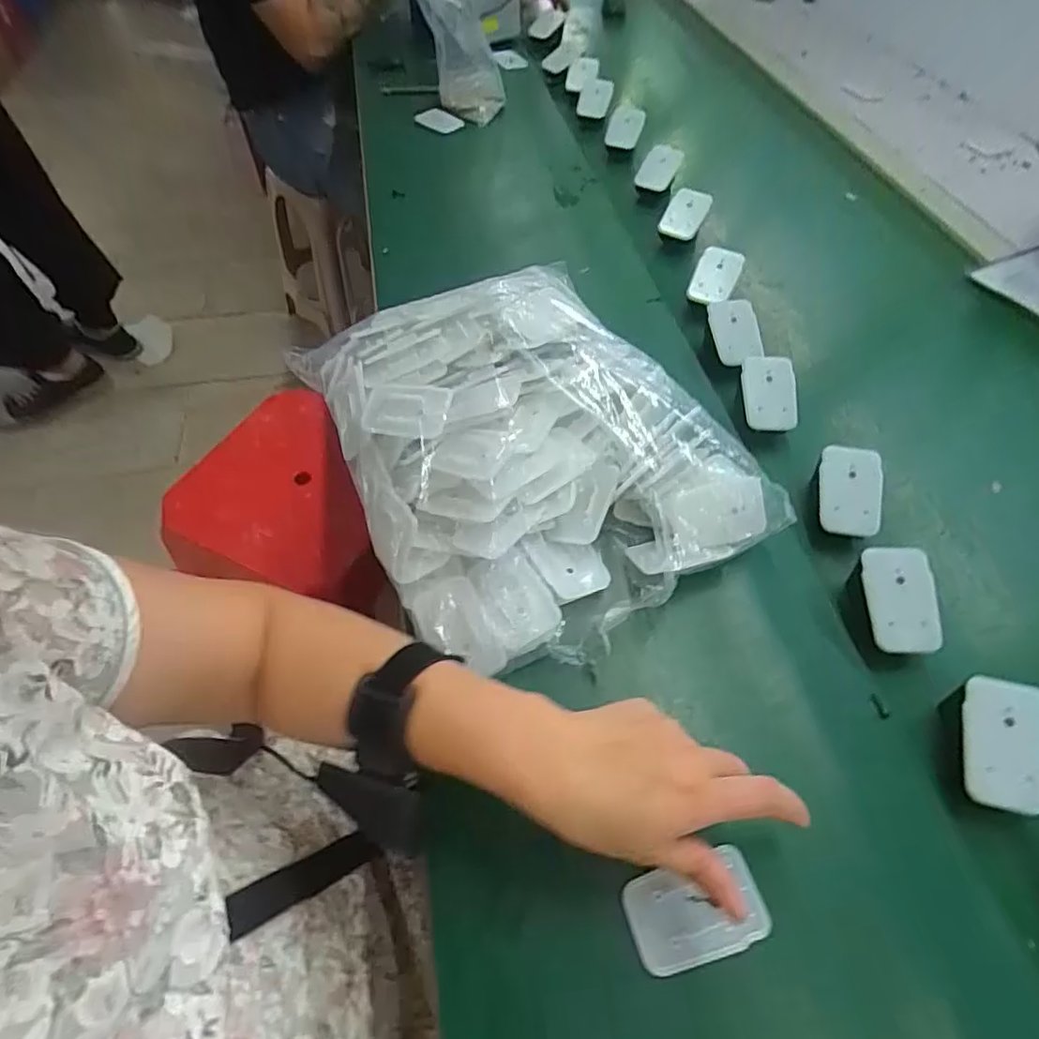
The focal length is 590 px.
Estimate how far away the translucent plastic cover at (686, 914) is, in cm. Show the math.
Edges: (631, 937), (758, 889)
Actual size ~ 7.1 cm
Apparent size = sqrt((758 - 631)**2 + (937 - 889)**2) = 136 px
Depth = focal length * actual size / apparent size = 590 * 7.1 / 136 = 30.8 cm
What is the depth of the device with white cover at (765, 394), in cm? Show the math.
Edges: (769, 356), (769, 432)
Actual size ~ 6.6 cm
Apparent size = 432 - 356 = 76 px
Depth = focal length * actual size / apparent size = 590 * 6.6 / 76 = 51.2 cm
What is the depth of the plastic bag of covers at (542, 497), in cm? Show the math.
Edges: (408, 302), (590, 664)
Actual size ~ 31.6 cm
Apparent size = sqrt((590 - 408)**2 + (664 - 302)**2) = 405 px
Depth = focal length * actual size / apparent size = 590 * 31.6 / 405 = 46.0 cm
